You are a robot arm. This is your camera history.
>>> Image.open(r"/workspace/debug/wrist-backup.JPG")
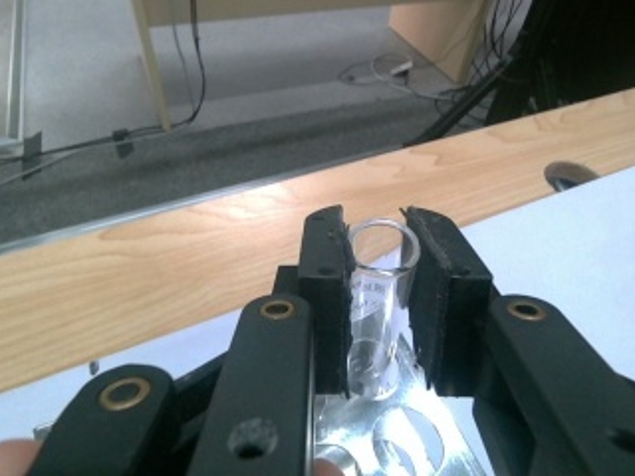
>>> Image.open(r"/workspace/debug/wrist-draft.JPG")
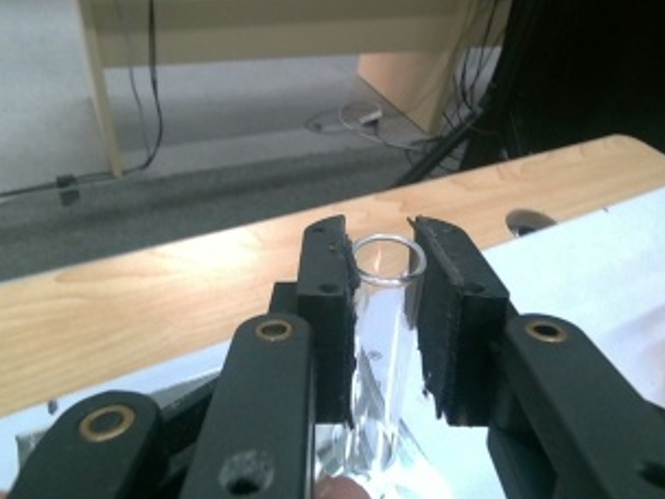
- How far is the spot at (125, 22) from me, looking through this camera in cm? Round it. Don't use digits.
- one hundred nineteen centimetres
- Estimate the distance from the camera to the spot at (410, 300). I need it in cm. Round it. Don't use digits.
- nine centimetres
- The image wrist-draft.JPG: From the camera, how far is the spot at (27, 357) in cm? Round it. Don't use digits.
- twenty-four centimetres
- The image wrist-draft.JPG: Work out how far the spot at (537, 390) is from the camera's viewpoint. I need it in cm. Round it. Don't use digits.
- six centimetres
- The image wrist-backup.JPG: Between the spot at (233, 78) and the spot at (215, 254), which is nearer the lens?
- the spot at (215, 254)
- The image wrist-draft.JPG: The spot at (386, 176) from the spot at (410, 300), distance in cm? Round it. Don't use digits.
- one hundred fifty-eight centimetres
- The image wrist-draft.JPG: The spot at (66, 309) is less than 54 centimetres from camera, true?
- yes
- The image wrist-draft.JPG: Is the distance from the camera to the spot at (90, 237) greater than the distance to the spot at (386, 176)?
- no
